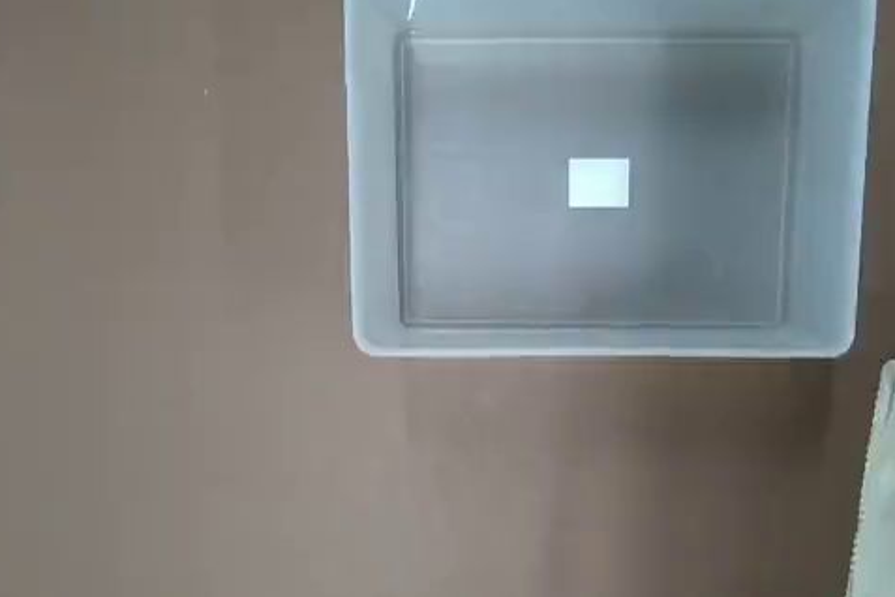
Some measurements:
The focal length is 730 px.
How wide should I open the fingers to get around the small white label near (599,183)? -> 4.6 cm, roughly.
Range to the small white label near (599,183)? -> It's 55.5 cm away.
